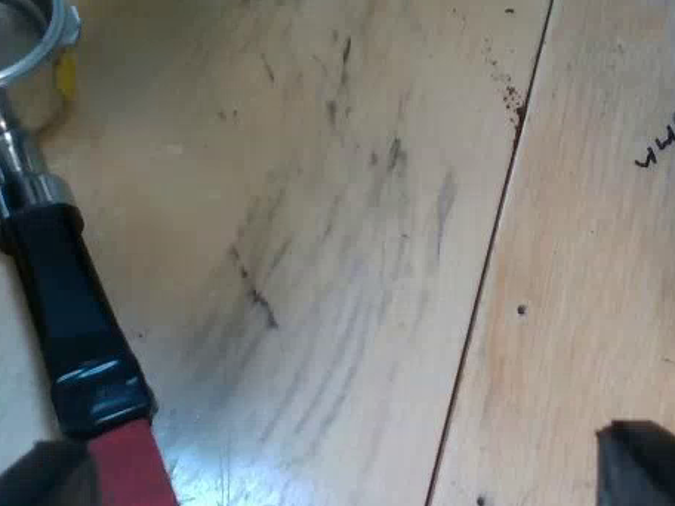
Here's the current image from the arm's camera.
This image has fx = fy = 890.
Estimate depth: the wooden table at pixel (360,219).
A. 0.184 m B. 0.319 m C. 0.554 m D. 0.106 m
B
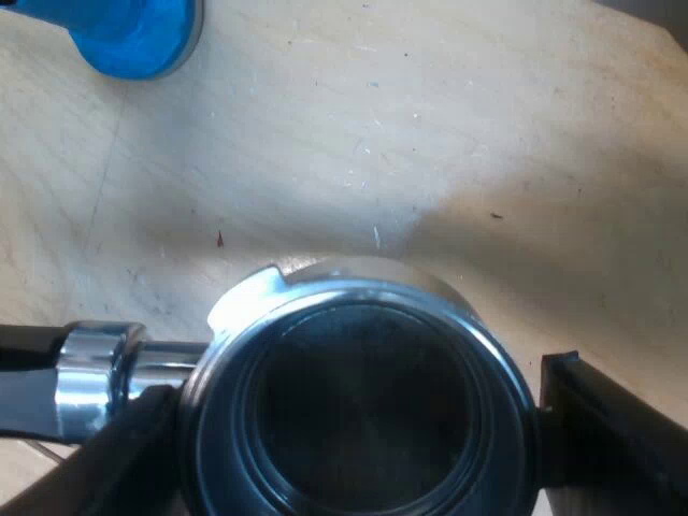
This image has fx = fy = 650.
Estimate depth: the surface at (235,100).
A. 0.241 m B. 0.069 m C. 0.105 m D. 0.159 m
A
